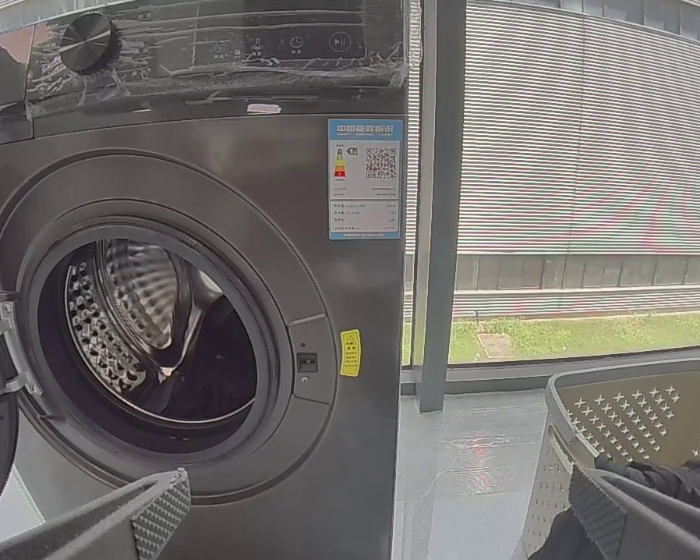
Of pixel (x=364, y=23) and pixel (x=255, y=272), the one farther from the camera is pixel (x=255, y=272).
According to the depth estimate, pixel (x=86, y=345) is 534 mm from the camera.
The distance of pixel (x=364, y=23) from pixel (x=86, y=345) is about 555 mm.
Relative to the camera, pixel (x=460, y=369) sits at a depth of 1162 mm.
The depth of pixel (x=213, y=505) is 499 mm.
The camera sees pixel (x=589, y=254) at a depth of 1067 mm.
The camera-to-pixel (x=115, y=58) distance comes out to 317 mm.
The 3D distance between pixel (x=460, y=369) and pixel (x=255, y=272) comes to 910 mm.
